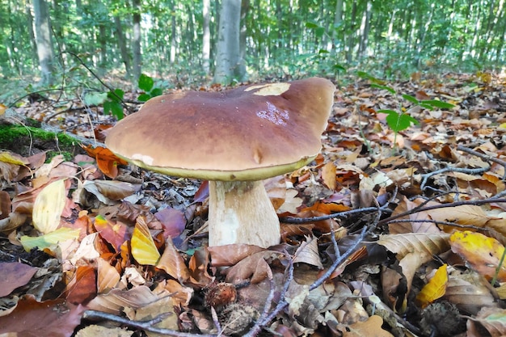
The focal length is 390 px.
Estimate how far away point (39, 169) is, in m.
0.434
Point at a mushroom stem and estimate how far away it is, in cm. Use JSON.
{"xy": [242, 214], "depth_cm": 34.9}
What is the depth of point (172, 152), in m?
0.269
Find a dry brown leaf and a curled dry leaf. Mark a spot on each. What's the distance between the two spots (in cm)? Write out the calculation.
Dry brown leaf: pixel (415, 244), depth ≈ 32.8 cm
Curled dry leaf: pixel (123, 300), depth ≈ 28.2 cm
Offset in the image plane ≈ 23.2 cm
Depth offset = 32.8 - 28.2 = 4.6 cm
Total distance = √(offset in the image plane² + depth offset²) = √(23.2² + 4.6²) = 23.7 cm
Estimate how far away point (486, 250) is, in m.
0.303
